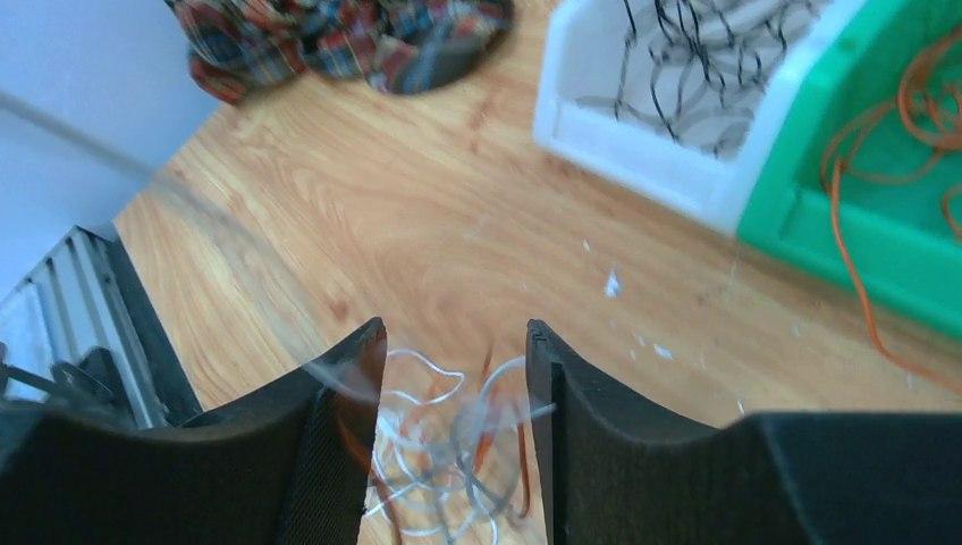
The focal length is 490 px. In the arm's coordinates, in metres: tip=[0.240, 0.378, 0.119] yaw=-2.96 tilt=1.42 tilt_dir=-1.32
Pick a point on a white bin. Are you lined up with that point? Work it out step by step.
White bin: pixel (699, 181)
Where the gripper would land if lowered vertically: (553, 415)
Offset right in the image ≈ 0.084 m
Offset up in the image ≈ 0.081 m
Image right, in the arm's axes = (cos(yaw), sin(yaw)) = (cos(-2.96), sin(-2.96)) = (-0.984, -0.181)
Image up, in the arm's axes = (-sin(yaw), cos(yaw)) = (0.181, -0.984)
Move = offset right × image right + offset up × image up = 0.084 × (-0.984, -0.181) + 0.081 × (0.181, -0.984) = (-0.068, -0.095) m
New position = tip + move = (0.240, 0.378) + (-0.068, -0.095) = (0.172, 0.283) m
Distance to move = √((-0.068)² + (-0.095)²) = 0.117 m
Lined up (within 0.02 m)? 0.117 ≥ 0.02, so no
